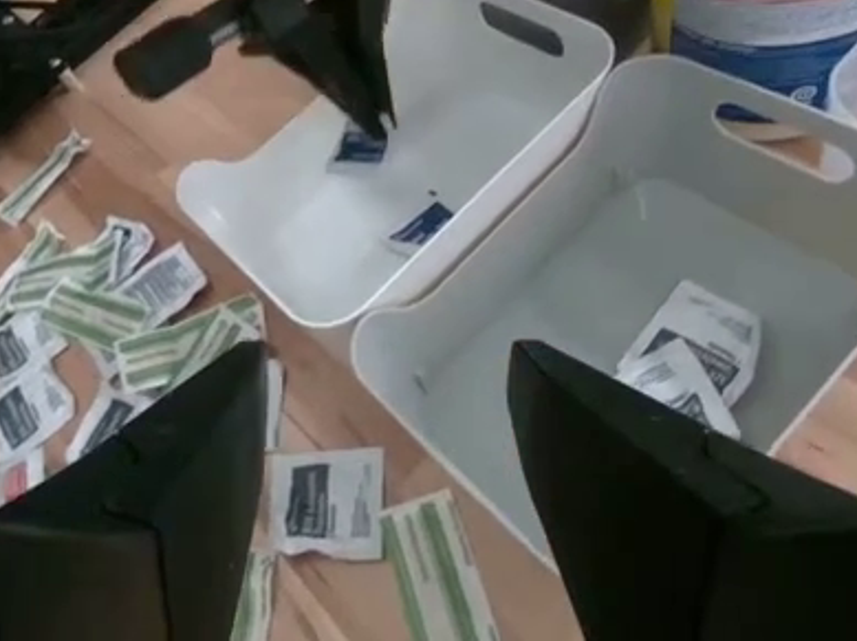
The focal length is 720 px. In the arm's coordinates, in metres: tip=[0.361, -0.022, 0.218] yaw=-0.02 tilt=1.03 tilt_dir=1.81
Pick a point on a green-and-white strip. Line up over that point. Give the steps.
Green-and-white strip: at (421, 529)
Where the gripper would land: (580, 595)
Error right in the image ≈ -0.062 m
Error up in the image ≈ 0.029 m
Image right, in the arm's axes = (cos(yaw), sin(yaw)) = (cos(-0.02), sin(-0.02)) = (1.000, -0.020)
Image up, in the arm's axes = (-sin(yaw), cos(yaw)) = (0.020, 1.000)
Move = error right × image right + error up × image up = -0.062 × (1.000, -0.020) + 0.029 × (0.020, 1.000) = (-0.061, 0.030) m
New position = tip + move = (0.361, -0.022) + (-0.061, 0.030) = (0.300, 0.008) m
Length of the move = √((-0.061)² + 0.030²) = 0.068 m
Lined up before the move (within 0.02 m)? 0.068 ≥ 0.02, so no
